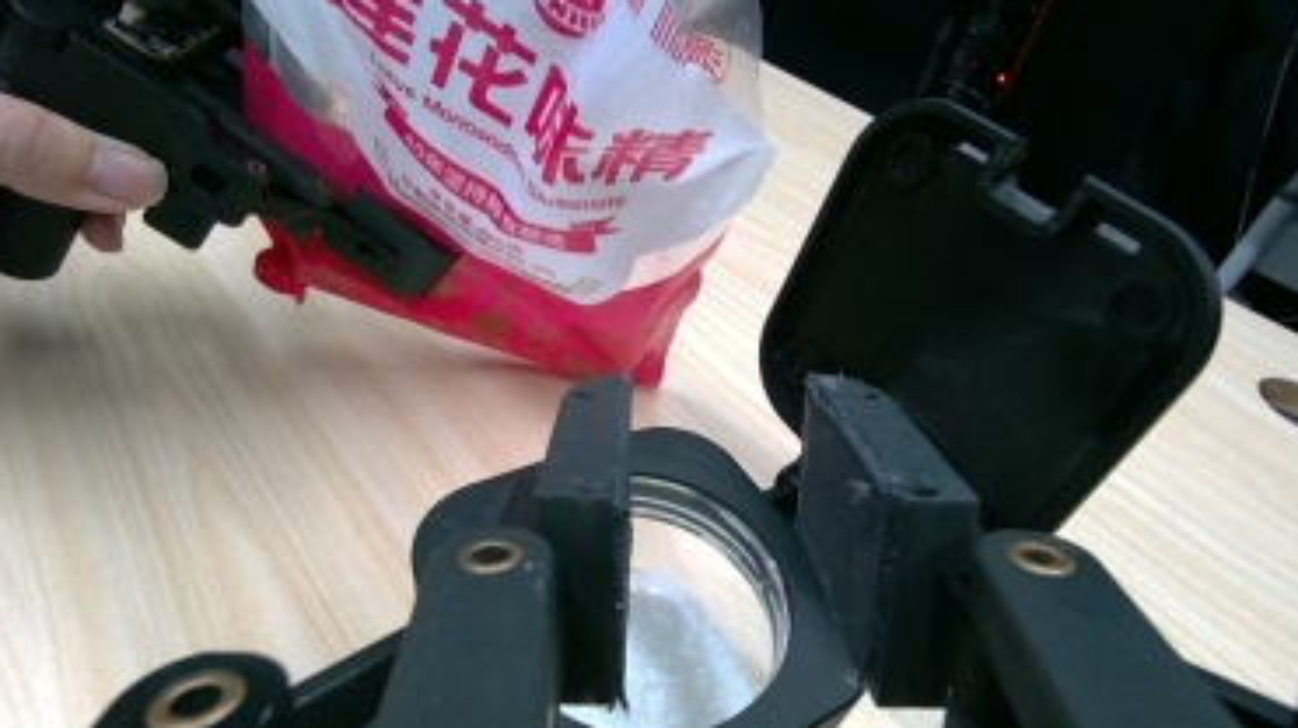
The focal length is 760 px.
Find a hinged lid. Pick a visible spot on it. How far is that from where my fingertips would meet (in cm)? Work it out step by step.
Where the fingertips would meet: at (713, 432), depth ≈ 11.2 cm
Hinged lid: at (1023, 313), depth ≈ 12.8 cm
Forward = object depth − fingertip depth = 12.8 − 11.2 = 1.6 cm
Right of the fingertips ≈ 5.4 cm
Down from the fingertips ≈ -1.9 cm
Distance = √(forward² + right² + down²) = √(1.6² + 5.4² + (-1.9)²) = 5.9 cm
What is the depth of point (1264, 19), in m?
1.50
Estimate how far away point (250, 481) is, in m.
0.25
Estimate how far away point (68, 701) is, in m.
0.19
